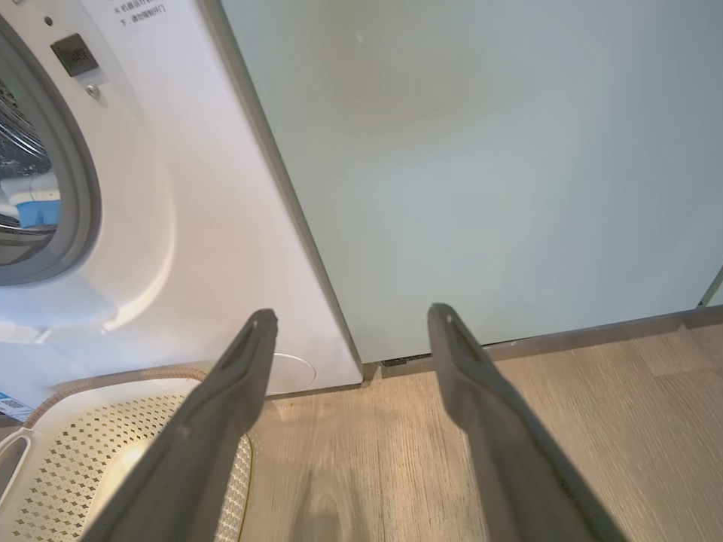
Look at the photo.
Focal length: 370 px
Of the surface at (365, 479) and the basket at (120, 451), nearest the camera position is the surface at (365, 479).
From the lens, the clothes at (22, 202) is about 398 millimeters away.
Measured from the camera, the farther of the surface at (429, 167) and the surface at (372, 433) is the surface at (372, 433).
The distance from the camera to the surface at (2, 308) exceeds that to the surface at (242, 157) by 133 millimeters.
The surface at (552, 28) lies at roughly 217 millimeters from the camera.
In camera coordinates, the surface at (31, 111) has a depth of 250 millimeters.
